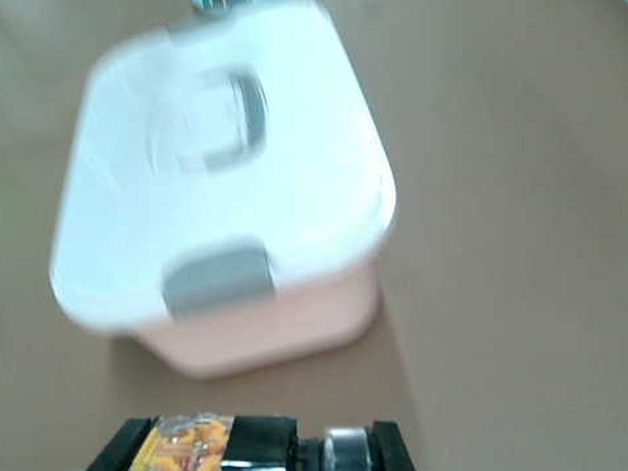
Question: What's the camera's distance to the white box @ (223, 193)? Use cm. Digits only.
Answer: 34

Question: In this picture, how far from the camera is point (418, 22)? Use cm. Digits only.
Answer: 69

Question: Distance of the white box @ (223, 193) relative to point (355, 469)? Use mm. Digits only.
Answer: 244

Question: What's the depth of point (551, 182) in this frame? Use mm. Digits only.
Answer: 481

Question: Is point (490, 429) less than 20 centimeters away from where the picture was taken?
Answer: No

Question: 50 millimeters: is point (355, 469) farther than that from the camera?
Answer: Yes

